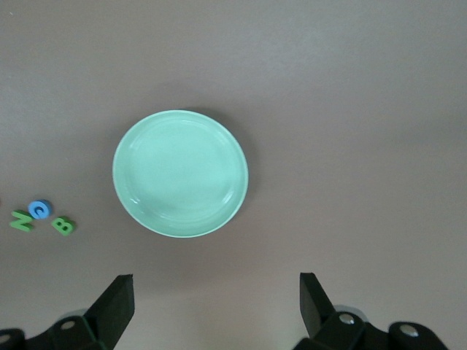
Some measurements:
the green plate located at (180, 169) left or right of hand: left
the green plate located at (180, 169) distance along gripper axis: 280 mm
